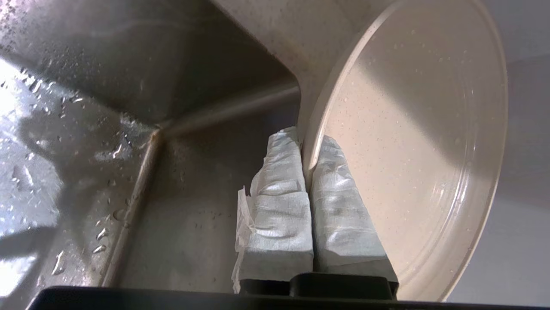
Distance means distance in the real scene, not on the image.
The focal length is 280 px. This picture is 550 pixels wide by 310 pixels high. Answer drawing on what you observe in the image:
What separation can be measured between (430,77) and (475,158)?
8.9 cm

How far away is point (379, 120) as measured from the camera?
0.164 meters

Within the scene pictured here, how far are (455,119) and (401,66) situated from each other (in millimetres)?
76

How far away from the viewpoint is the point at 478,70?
177 mm

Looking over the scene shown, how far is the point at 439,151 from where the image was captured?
20.3 centimetres

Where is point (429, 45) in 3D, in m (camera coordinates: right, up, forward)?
(0.086, 0.061, 0.154)

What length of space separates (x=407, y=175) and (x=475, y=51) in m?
0.086

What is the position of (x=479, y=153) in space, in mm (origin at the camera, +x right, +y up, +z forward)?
(157, 2, 212)

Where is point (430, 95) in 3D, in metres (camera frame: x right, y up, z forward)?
(0.100, 0.039, 0.178)

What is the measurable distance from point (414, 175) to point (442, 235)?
60 millimetres

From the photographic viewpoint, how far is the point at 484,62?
17.4 centimetres

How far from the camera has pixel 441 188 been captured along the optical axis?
0.212 m

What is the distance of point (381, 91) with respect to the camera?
158mm

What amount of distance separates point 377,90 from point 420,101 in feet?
0.133

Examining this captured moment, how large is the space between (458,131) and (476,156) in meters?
0.030

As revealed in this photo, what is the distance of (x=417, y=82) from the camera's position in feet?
0.550

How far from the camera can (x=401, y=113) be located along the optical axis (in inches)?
6.86

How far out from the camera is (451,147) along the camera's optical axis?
206mm
